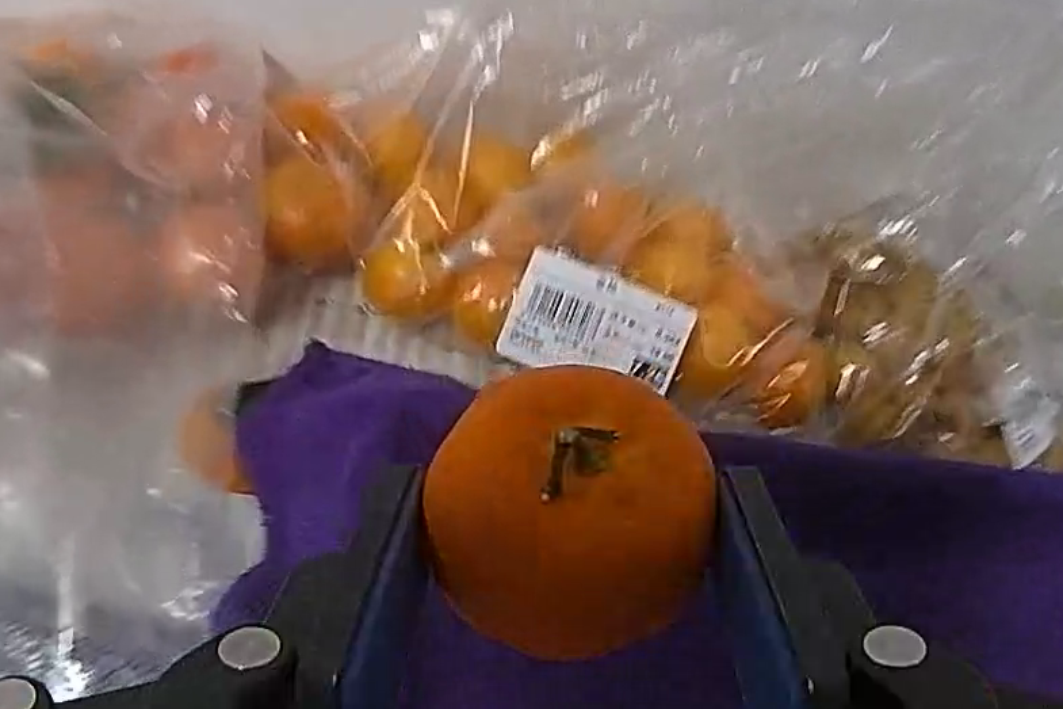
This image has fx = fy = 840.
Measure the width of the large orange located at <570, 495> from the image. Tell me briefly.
Around 37mm, I'd say.
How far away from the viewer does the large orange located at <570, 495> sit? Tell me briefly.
Looks like 98mm.
